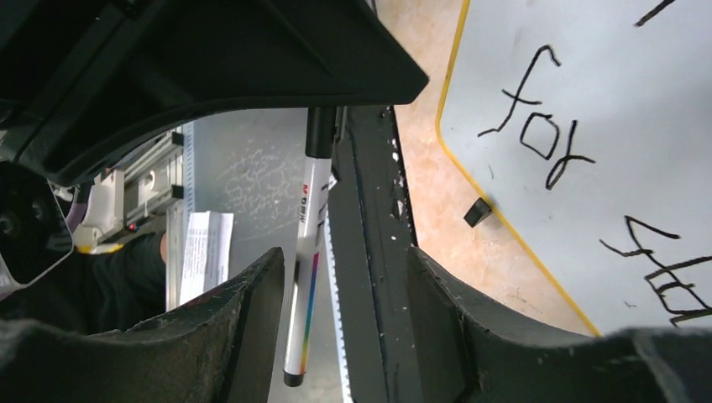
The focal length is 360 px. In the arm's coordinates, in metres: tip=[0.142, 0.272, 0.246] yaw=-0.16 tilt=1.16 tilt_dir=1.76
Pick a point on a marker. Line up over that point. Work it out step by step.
Marker: at (322, 115)
Where the gripper would land: (508, 262)
Gap right in the picture ≈ 0.006 m, after correcting for the viewing angle (in raw pixels, the point is left of the landing spot)
Gap up in the picture ≈ 0.050 m
Picture right, in the arm's axes = (cos(yaw), sin(yaw)) = (cos(-0.16), sin(-0.16)) = (0.987, -0.159)
Picture up, in the arm's axes = (-sin(yaw), cos(yaw)) = (0.159, 0.987)
Move = gap right · picture right + gap up · picture up = 0.006 · (0.987, -0.159) + 0.050 · (0.159, 0.987) = (0.014, 0.048) m
Target = tip + move = (0.142, 0.272) + (0.014, 0.048) = (0.156, 0.320) m
Distance to move = √(0.014² + 0.048²) = 0.050 m
Already lined up (within 0.02 m)? 0.050 ≥ 0.02, so no
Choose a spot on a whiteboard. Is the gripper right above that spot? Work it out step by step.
Whiteboard: at (599, 188)
Where the gripper would land: (508, 262)
Gap right in the picture ≈ 0.082 m
Gap up in the picture ≈ 0.041 m
Picture right, in the arm's axes = (cos(yaw), sin(yaw)) = (cos(-0.16), sin(-0.16)) = (0.987, -0.159)
Picture up, in the arm's axes = (-sin(yaw), cos(yaw)) = (0.159, 0.987)
Move = gap right · picture right + gap up · picture up = 0.082 · (0.987, -0.159) + 0.041 · (0.159, 0.987) = (0.087, 0.027) m
Target = tip + move = (0.142, 0.272) + (0.087, 0.027) = (0.229, 0.299) m
Distance to move = √(0.087² + 0.027²) = 0.091 m
Lined up (within 0.02 m)? 0.091 ≥ 0.02, so no
